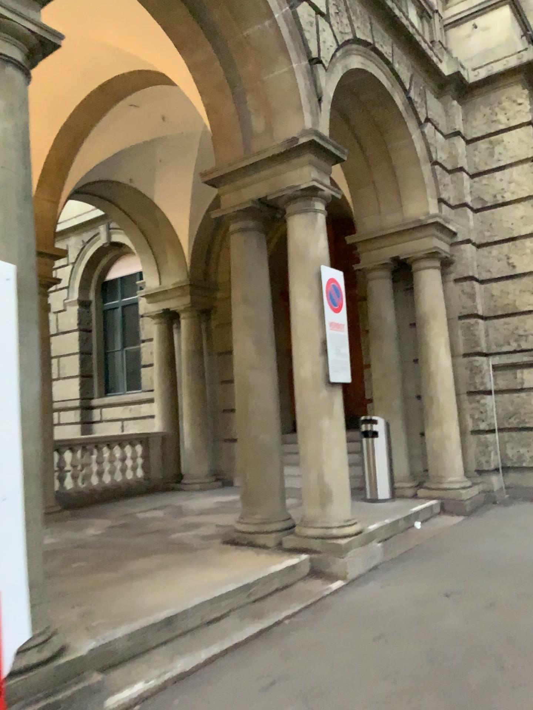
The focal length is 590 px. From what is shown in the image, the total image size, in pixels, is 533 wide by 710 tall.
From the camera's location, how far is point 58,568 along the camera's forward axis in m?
4.36

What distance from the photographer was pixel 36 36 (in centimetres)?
294

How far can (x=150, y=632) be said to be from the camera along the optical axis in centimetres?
333

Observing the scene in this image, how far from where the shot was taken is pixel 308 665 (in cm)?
318

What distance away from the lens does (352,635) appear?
354 centimetres

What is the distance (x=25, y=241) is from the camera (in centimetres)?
280

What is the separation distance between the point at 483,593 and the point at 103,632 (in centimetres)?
258

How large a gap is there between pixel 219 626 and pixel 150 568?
0.93 metres

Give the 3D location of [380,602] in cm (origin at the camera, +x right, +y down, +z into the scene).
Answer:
(79, 175, 405)

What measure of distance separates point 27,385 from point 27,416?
0.14 meters

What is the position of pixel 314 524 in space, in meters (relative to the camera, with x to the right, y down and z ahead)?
(0.40, 1.47, 4.89)

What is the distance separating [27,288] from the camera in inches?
110

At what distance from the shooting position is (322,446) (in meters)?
4.94

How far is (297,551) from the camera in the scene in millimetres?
4836

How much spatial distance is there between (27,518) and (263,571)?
2.10 m

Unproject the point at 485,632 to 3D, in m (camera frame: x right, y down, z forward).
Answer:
(1.31, 1.69, 3.50)
